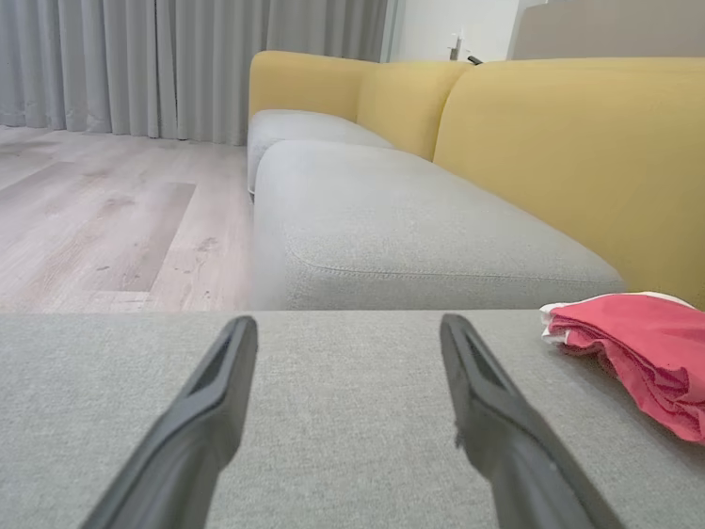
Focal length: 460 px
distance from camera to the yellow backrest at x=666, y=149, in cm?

73.0 cm.

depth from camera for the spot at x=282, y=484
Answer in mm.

205 mm.

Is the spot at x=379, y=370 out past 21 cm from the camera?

Yes.

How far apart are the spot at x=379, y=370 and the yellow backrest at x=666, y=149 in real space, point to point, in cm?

68.7 cm.

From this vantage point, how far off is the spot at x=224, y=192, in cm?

214.2 cm.

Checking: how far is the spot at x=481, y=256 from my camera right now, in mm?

671 mm.

